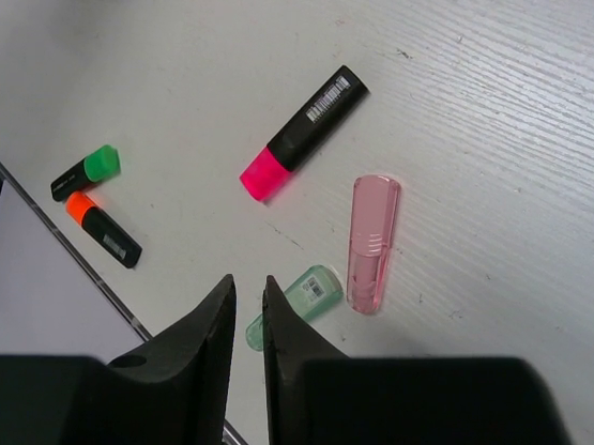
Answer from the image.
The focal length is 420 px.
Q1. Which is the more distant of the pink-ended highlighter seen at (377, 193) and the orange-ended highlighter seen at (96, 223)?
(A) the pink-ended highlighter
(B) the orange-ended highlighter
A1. (B) the orange-ended highlighter

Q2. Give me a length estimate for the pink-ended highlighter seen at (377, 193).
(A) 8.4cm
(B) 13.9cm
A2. (A) 8.4cm

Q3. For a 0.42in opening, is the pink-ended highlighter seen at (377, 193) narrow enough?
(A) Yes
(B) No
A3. (B) No

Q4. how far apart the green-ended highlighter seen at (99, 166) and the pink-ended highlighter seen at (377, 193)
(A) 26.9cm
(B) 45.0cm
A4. (A) 26.9cm

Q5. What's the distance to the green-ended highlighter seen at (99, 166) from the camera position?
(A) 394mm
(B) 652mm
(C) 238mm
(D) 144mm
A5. (A) 394mm

